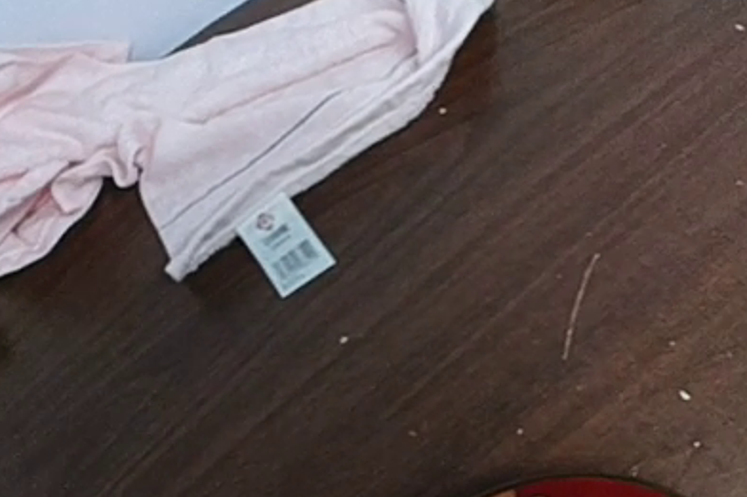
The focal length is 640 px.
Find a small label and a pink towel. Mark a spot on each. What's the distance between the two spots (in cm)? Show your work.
Small label: pixel (277, 235), depth ≈ 31.7 cm
Pink towel: pixel (246, 117), depth ≈ 33.4 cm
Offset across the image ≈ 7.5 cm
Depth offset = 33.4 - 31.7 = 1.7 cm
Distance = √(offset across the image² + depth offset²) = √(7.5² + 1.7²) = 7.7 cm
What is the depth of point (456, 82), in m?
0.349
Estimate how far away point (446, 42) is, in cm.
31.8
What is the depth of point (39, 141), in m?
0.329
